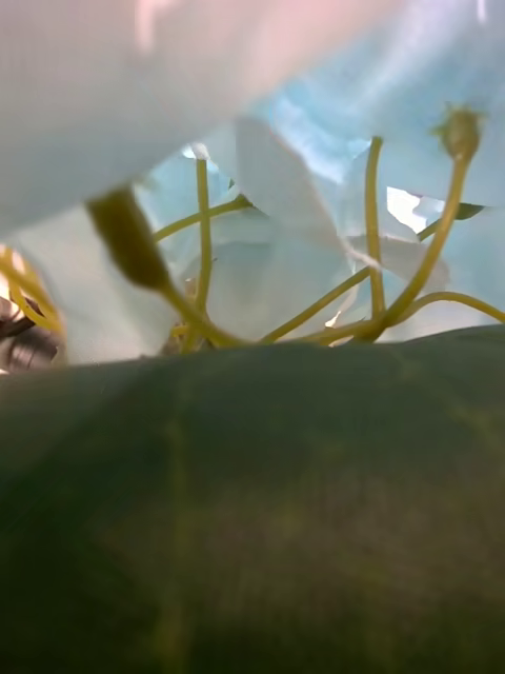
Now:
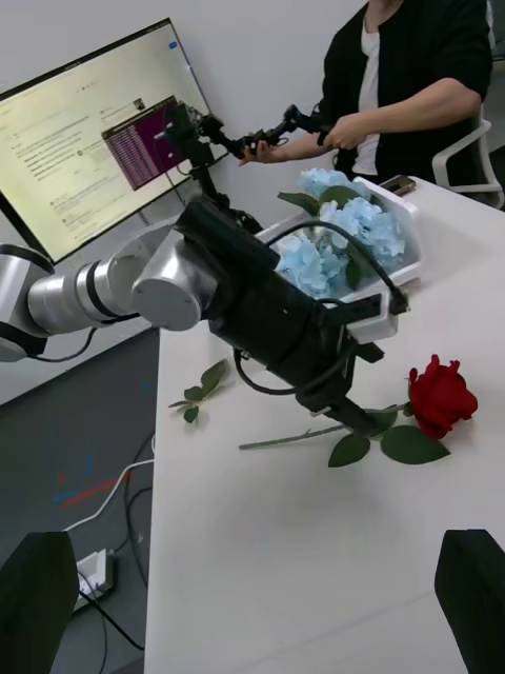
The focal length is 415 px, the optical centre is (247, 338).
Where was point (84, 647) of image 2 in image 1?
out of view
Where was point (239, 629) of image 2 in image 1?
out of view
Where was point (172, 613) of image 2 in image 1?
out of view
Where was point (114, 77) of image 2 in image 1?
out of view
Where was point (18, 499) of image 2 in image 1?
out of view
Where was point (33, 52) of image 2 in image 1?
out of view
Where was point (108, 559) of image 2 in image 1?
out of view
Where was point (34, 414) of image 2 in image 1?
out of view
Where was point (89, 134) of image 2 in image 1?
out of view
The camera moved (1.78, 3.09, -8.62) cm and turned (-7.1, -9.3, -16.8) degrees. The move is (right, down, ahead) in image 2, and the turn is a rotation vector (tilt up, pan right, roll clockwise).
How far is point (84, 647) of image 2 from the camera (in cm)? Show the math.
Match in image 1: out of view, so can't triangulate
Estimated depth ≈ 130.6 cm
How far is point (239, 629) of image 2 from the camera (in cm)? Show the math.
Match in image 1: out of view, so can't triangulate
Estimated depth ≈ 41.5 cm
